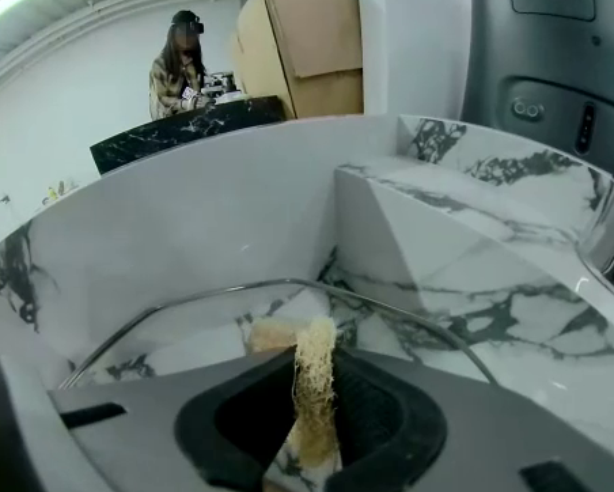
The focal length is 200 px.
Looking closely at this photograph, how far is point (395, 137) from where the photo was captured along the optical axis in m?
0.184

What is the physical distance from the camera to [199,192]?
0.129 m

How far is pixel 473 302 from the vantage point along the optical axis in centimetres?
9.4

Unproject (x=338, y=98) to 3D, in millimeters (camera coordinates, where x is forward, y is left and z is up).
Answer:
(482, -84, 400)

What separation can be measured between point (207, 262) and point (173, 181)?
2.74 inches

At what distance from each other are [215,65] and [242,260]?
3.179 m

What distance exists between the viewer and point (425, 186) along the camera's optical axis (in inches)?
4.88

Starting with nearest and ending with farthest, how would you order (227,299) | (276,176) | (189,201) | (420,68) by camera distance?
(189,201), (276,176), (227,299), (420,68)

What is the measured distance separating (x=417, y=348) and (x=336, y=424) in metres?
0.101

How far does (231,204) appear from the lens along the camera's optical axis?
145 mm

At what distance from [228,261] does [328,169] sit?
11.5 centimetres

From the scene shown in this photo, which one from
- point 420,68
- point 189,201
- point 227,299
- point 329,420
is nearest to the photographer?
point 329,420

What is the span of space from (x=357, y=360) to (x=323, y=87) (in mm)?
591

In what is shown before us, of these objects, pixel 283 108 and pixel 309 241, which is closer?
pixel 309 241

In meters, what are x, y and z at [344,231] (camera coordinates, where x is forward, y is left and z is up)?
(0.198, -0.037, 0.014)

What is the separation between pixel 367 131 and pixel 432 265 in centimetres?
12.9

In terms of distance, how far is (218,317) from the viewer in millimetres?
195

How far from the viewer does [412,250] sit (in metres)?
0.127

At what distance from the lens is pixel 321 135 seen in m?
0.149

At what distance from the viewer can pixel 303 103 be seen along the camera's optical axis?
1.536ft

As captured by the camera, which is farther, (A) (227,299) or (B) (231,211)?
(A) (227,299)

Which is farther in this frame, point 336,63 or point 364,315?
point 336,63

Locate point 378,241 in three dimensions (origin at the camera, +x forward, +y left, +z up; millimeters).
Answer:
(157, -56, 4)
